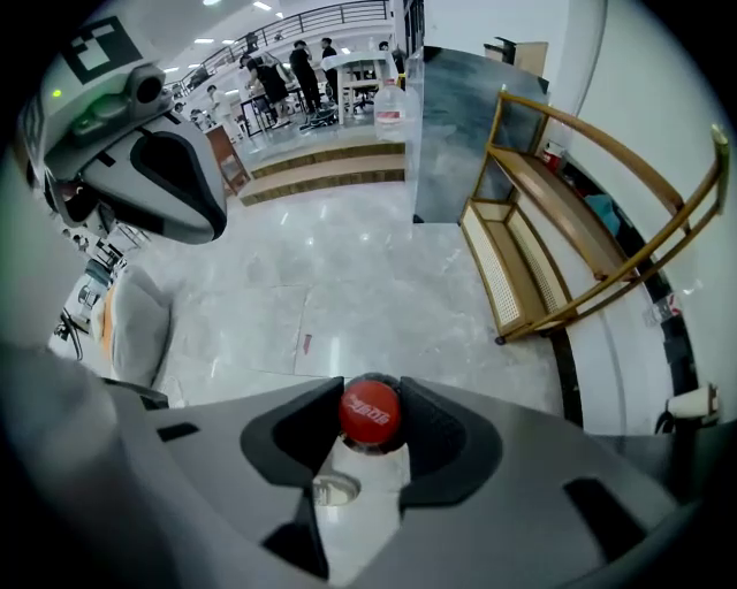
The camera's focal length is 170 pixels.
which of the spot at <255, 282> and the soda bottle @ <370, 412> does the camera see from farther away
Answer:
the spot at <255, 282>
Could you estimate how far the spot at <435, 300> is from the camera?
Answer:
713 millimeters
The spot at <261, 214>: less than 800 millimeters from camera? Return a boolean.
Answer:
false
